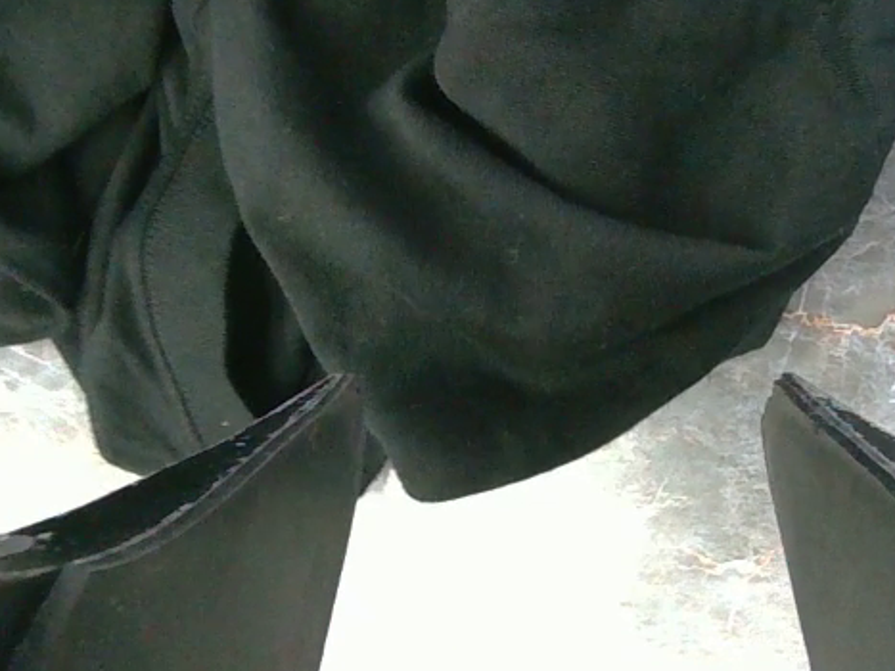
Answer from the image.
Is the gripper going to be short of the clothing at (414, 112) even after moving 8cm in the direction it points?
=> No
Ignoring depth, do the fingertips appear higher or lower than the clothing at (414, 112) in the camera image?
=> Lower
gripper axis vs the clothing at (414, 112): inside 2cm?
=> No
